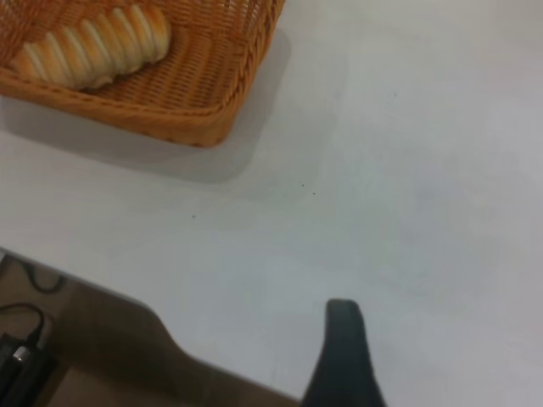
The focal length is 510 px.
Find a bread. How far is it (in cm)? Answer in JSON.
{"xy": [93, 50], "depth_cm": 46.3}
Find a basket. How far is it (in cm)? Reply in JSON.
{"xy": [213, 92], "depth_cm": 50.4}
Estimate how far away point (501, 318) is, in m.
0.43
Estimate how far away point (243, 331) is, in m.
0.42
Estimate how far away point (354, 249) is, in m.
0.45
